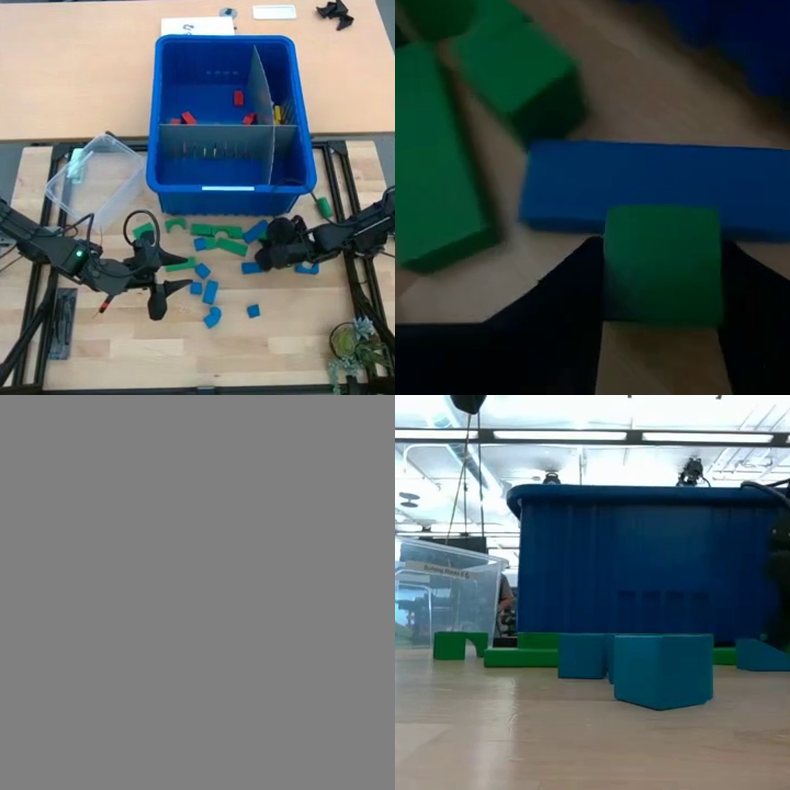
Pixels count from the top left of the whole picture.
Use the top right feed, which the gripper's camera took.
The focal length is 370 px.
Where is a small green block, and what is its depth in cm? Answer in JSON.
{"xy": [663, 264], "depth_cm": 8.9}
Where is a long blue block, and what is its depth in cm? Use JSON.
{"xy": [658, 188], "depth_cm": 11.8}
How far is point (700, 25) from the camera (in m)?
0.12
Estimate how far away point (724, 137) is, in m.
0.14
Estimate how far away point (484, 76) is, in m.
0.12
